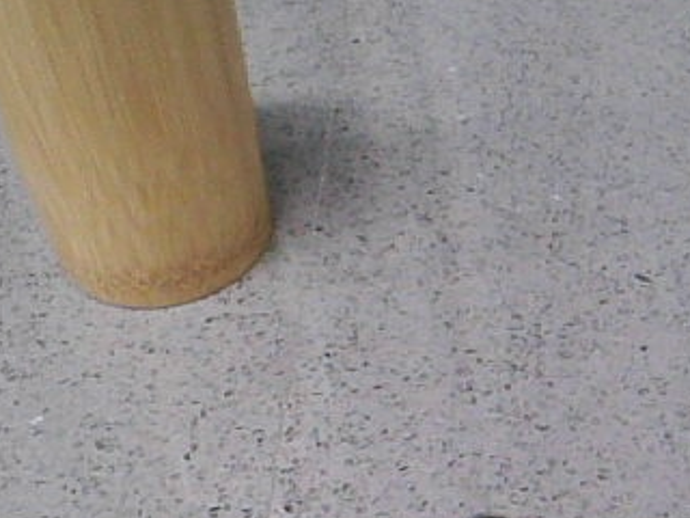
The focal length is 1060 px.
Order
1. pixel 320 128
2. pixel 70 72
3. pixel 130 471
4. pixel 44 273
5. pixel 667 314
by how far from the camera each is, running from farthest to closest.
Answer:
1. pixel 320 128
2. pixel 44 273
3. pixel 667 314
4. pixel 130 471
5. pixel 70 72

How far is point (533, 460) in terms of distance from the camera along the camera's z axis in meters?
0.323

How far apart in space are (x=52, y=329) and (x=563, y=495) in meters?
0.183

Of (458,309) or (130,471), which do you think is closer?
(130,471)

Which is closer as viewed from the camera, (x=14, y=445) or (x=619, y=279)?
(x=14, y=445)

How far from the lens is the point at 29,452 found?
34.1 centimetres

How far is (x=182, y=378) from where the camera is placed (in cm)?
35.7

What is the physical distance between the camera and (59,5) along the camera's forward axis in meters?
0.296

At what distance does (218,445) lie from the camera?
1.105 feet

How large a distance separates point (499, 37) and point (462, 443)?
22.8cm

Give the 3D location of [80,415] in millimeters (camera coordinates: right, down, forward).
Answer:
(-84, 50, 349)

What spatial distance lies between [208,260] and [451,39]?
18.2 cm

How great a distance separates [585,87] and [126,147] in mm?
216

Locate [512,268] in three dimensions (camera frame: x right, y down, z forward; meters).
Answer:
(0.061, 0.003, 0.384)

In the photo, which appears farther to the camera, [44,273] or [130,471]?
[44,273]

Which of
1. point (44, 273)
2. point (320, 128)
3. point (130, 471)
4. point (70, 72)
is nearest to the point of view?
point (70, 72)

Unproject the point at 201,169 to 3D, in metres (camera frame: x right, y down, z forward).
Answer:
(-0.046, -0.029, 0.352)

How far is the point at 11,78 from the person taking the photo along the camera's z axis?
31.2 centimetres

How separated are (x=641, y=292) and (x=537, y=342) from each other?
0.045m

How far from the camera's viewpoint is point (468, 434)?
332mm

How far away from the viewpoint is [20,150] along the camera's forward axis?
0.336 meters

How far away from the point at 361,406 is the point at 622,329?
0.095 meters

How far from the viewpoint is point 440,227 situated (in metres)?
0.402
